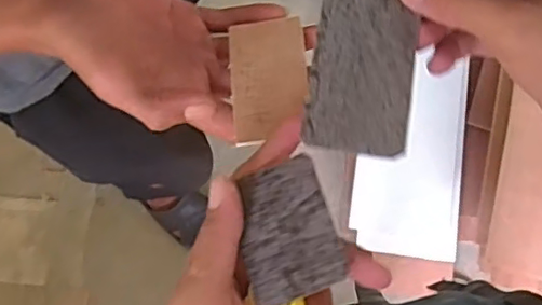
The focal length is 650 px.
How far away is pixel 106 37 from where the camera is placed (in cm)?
33.1

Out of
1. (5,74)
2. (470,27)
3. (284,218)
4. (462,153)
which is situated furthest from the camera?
(462,153)

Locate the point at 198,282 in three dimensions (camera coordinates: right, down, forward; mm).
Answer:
(-32, 57, 296)

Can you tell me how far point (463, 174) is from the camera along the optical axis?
1387 mm

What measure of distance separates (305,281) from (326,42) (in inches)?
4.52

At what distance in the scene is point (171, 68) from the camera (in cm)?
36.0

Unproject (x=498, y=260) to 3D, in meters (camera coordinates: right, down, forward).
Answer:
(0.429, 0.202, 1.219)

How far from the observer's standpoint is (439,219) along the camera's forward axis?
52.86 inches

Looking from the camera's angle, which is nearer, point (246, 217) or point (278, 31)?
point (246, 217)

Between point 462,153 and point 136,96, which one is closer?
point 136,96

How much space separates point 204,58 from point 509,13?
186mm

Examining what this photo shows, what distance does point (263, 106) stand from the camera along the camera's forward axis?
0.364 metres

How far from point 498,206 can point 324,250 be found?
101.7 centimetres

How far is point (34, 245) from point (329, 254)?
4.499 ft

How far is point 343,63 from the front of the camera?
30.7cm

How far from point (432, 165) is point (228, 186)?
1.059 metres

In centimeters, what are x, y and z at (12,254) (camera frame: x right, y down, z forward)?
(-58.8, 23.0, 155.3)

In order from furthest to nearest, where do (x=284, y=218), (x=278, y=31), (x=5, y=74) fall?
(x=5, y=74)
(x=278, y=31)
(x=284, y=218)

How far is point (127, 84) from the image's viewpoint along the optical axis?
327 mm

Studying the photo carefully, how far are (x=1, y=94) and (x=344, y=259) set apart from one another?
1.341 feet

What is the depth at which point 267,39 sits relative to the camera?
38.5cm

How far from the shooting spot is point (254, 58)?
0.380 meters

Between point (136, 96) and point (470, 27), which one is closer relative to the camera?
point (470, 27)
